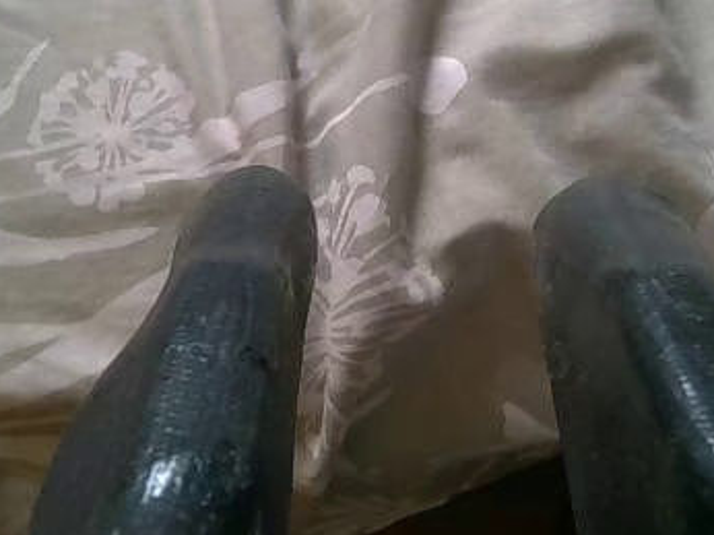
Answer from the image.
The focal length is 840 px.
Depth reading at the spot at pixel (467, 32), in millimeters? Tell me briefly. Around 264 mm.
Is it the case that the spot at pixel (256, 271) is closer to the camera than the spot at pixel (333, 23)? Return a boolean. true
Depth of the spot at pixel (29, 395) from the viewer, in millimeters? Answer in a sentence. That's 264 mm.
